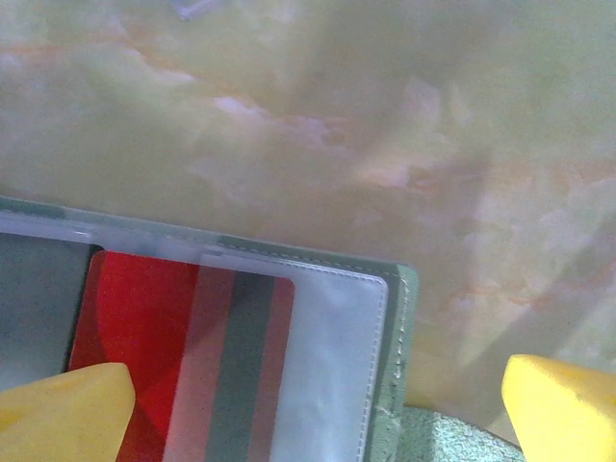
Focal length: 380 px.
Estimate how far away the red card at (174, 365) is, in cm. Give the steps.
True size: about 5.5 cm
Edges: (73, 350), (280, 381)
Size in pixels = sqrt((280 - 73)^2 + (381 - 350)^2) = 209 px
Distance from the camera = focal length * true size / size in pixels = 380 * 5.5 / 209 = 10.0 cm
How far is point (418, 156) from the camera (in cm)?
11.9
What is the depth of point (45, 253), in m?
0.098
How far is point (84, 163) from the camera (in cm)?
10.7
